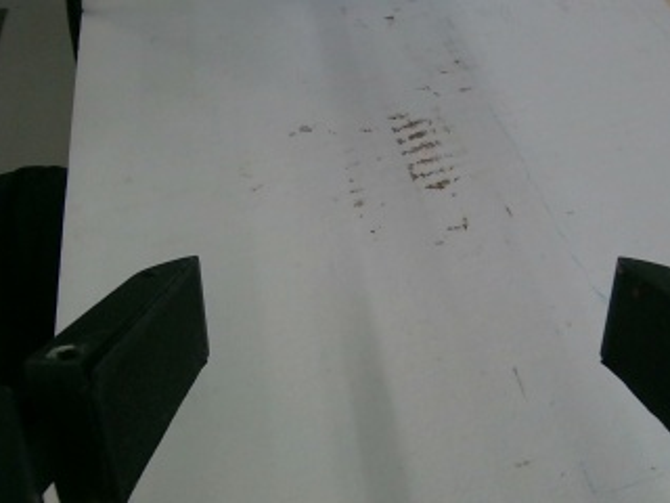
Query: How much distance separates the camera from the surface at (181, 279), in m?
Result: 0.088 m
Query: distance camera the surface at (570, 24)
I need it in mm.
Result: 375 mm
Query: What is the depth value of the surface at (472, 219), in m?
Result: 0.283 m
